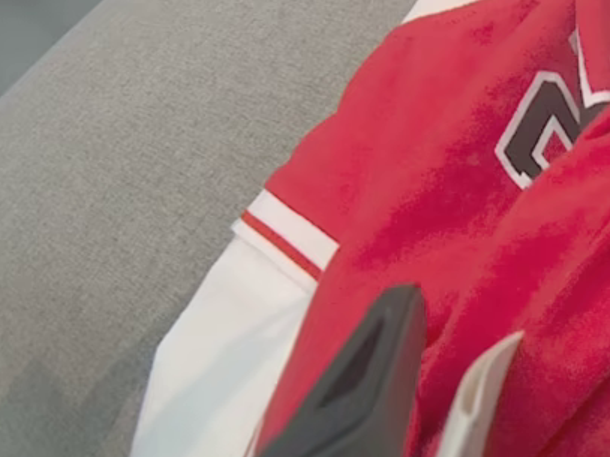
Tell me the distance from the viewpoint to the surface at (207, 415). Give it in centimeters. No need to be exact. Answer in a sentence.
Along the camera's viewing axis, the surface at (207, 415) is 21 cm out.
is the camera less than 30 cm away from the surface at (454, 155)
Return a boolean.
True
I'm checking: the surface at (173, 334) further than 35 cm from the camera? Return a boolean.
False
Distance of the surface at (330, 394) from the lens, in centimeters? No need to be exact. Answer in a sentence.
The range from the camera to the surface at (330, 394) is 9 cm.
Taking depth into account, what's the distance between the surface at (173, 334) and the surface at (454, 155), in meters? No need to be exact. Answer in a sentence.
From the surface at (173, 334) to the surface at (454, 155) it is 0.11 m.
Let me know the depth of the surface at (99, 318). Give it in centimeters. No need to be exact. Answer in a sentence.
The camera sees the surface at (99, 318) at a depth of 29 cm.
